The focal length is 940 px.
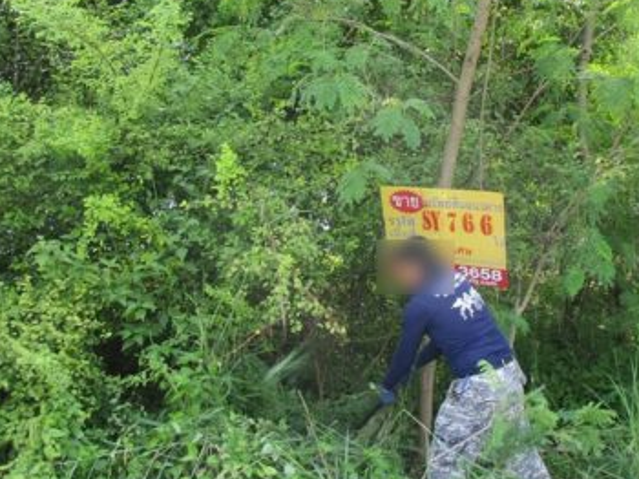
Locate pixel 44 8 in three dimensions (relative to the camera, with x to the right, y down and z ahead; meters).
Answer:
(-1.47, -1.24, 5.18)

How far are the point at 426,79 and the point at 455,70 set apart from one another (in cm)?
23

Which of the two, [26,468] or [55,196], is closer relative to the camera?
[26,468]

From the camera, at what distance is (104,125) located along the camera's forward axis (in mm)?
5147

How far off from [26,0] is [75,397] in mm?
2171

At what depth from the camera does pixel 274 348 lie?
18.1 ft

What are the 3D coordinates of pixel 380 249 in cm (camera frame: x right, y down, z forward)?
(33, 5, 511)

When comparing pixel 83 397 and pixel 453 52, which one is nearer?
pixel 83 397

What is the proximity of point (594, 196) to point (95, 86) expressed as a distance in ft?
9.24

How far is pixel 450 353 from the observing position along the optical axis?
4639 mm

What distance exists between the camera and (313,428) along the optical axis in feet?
16.5

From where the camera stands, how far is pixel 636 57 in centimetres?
487

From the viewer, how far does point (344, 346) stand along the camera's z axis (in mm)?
5692

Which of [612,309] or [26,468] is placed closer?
[26,468]

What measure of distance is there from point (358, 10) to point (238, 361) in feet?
6.97

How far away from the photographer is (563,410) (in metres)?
5.43

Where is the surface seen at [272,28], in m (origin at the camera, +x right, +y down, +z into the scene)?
(-0.26, -1.19, 5.35)

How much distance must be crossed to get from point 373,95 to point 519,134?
1.10m

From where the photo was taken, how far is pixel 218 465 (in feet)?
14.5

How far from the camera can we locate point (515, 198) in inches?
213

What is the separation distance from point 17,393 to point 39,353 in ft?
0.86
